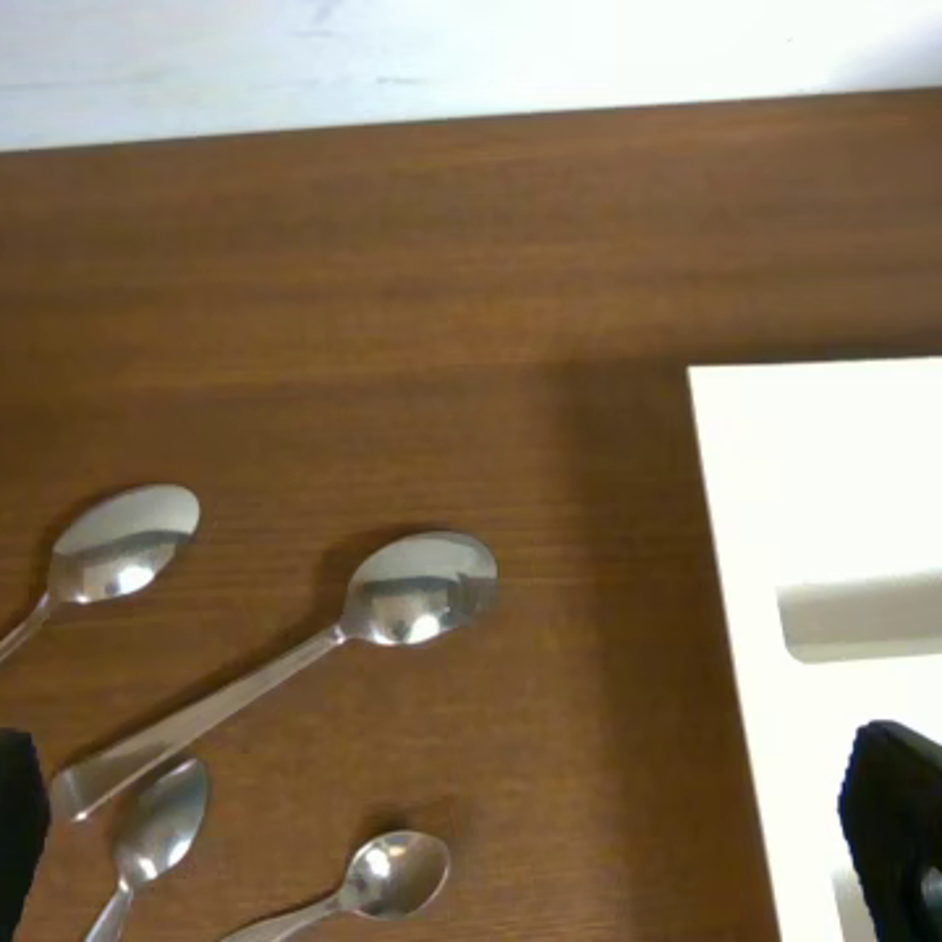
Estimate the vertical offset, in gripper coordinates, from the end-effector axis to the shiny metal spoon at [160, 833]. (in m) It's 0.177 metres down in the gripper's frame.
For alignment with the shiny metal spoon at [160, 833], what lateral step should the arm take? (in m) 0.103 metres to the left.
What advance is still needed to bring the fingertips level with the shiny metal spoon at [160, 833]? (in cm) 14.4 centimetres more.
